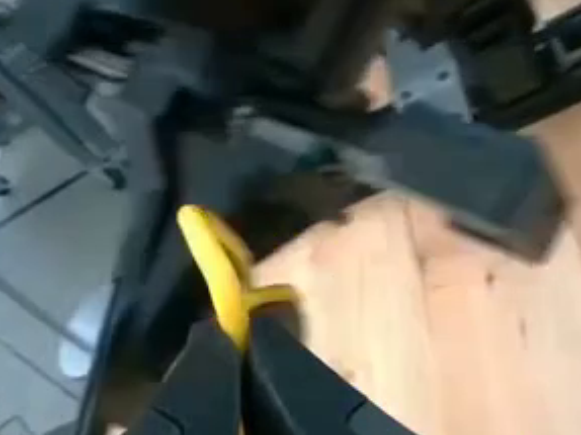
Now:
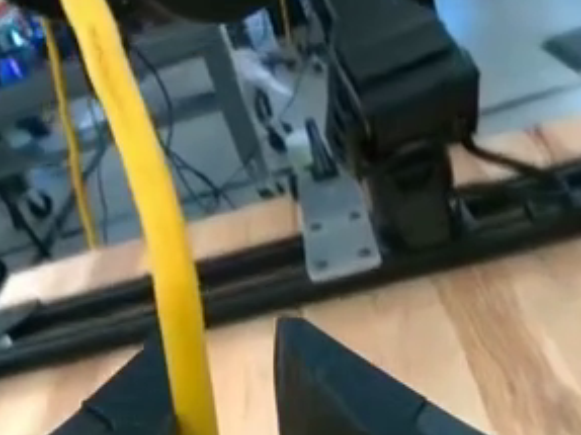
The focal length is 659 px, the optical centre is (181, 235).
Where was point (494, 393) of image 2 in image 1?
out of view
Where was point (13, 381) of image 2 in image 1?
hidden
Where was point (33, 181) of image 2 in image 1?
hidden
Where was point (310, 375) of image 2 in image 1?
on the gripper
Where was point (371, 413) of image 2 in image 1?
on the gripper
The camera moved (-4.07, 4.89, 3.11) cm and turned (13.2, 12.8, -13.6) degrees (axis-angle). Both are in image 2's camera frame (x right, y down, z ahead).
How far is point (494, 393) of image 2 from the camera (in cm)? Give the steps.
Same point in image 1: out of view, so can't triangulate
Depth ≈ 34.2 cm
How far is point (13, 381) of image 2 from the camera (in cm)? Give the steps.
Same point in image 1: hidden, so can't triangulate
Depth ≈ 52.4 cm
